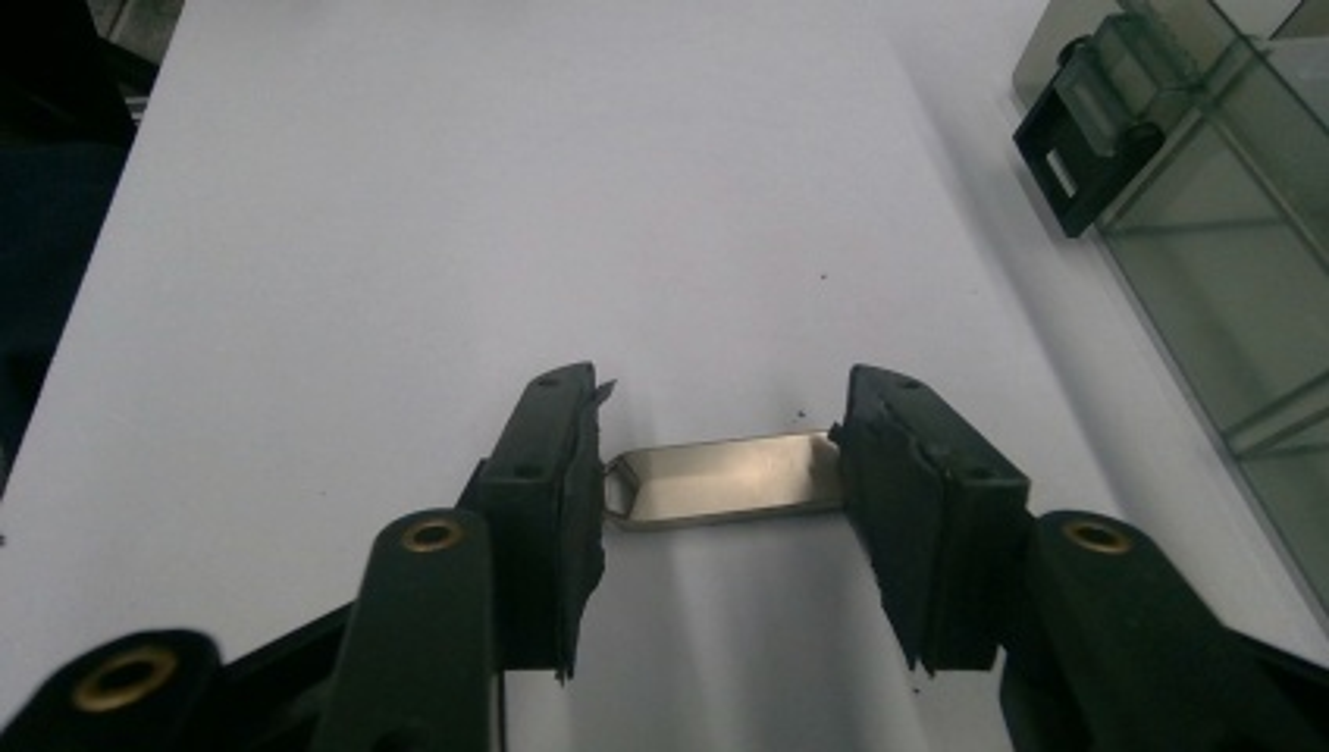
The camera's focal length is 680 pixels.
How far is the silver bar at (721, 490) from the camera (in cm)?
9.6
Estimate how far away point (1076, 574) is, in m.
0.057
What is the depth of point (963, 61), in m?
0.167
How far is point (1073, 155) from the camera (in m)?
0.129
